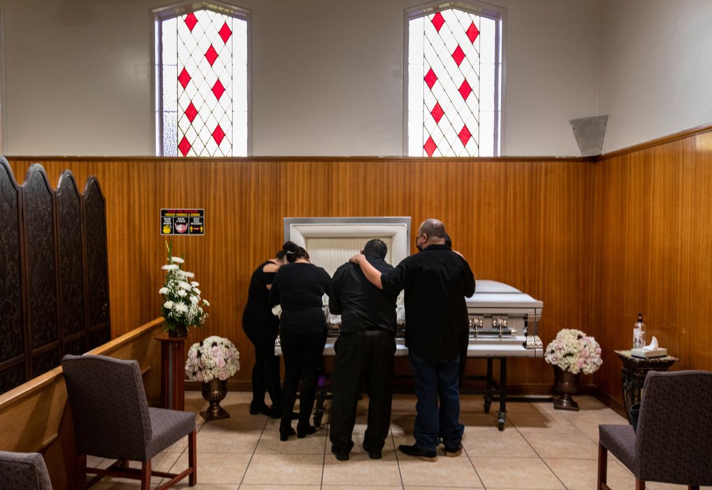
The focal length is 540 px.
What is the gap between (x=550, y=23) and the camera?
504cm

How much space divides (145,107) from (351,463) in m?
3.73

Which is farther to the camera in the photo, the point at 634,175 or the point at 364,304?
the point at 634,175

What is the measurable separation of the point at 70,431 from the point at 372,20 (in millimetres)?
4166

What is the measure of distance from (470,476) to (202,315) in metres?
2.24

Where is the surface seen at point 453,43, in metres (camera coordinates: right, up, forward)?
(0.95, 1.97, 5.25)

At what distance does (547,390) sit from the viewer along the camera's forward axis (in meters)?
5.03

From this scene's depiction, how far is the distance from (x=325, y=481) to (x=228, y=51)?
4.02 meters

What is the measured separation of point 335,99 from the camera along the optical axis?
5.07 m

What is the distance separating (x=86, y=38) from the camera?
505 cm

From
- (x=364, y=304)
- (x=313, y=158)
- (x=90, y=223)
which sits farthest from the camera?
(x=313, y=158)

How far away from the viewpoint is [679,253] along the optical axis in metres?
3.75

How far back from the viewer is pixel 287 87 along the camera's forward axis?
5.06 metres

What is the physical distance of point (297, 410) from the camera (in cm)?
460

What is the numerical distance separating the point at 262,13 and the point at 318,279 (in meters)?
2.81

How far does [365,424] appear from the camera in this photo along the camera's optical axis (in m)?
4.15

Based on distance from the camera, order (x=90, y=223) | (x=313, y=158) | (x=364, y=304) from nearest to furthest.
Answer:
(x=364, y=304) < (x=90, y=223) < (x=313, y=158)

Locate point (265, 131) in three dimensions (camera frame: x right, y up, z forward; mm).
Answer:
(-860, 1069, 5074)

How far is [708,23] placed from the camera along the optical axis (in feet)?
11.6

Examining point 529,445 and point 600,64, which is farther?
point 600,64

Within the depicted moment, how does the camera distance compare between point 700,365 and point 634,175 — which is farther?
point 634,175

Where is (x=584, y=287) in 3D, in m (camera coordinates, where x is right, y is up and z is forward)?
(2.12, -0.39, 4.98)

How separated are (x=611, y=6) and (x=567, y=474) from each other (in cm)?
398
